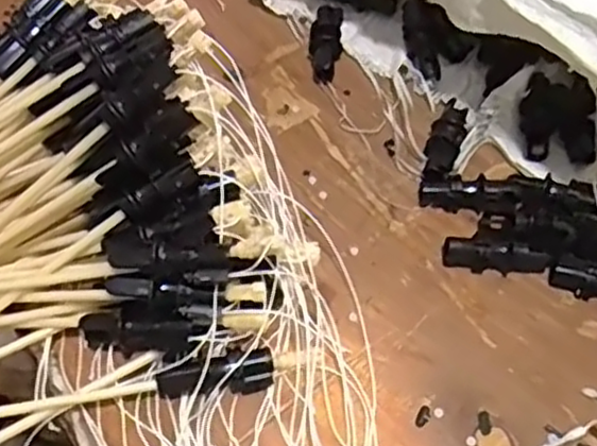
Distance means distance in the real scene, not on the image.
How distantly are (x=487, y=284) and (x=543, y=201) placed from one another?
0.224 ft

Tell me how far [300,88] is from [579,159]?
209mm

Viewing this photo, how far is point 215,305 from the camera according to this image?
1.303 ft

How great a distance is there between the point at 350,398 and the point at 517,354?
0.109 m

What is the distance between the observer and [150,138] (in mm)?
383

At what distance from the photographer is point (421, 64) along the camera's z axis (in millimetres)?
549

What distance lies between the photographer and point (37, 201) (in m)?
0.422

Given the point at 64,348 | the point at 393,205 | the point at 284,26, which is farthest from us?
the point at 284,26

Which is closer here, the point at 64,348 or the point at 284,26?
the point at 64,348

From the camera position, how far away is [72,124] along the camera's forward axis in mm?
422

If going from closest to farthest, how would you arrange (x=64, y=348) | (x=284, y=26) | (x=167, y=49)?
(x=167, y=49), (x=64, y=348), (x=284, y=26)

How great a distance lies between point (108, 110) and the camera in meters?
0.384

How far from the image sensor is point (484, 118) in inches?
20.40

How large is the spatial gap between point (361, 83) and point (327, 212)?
0.121 m

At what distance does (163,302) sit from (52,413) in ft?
0.287

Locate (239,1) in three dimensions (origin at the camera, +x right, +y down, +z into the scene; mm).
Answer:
(-48, -182, 587)

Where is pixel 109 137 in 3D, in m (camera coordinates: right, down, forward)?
(-0.104, -0.047, 0.393)

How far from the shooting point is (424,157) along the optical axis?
507 millimetres

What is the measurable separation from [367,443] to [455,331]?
9.2cm

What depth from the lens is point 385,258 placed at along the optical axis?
474 mm

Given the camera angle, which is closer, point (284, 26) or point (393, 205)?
point (393, 205)

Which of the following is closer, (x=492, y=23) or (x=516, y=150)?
(x=492, y=23)

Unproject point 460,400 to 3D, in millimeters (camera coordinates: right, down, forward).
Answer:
(95, 105, 425)
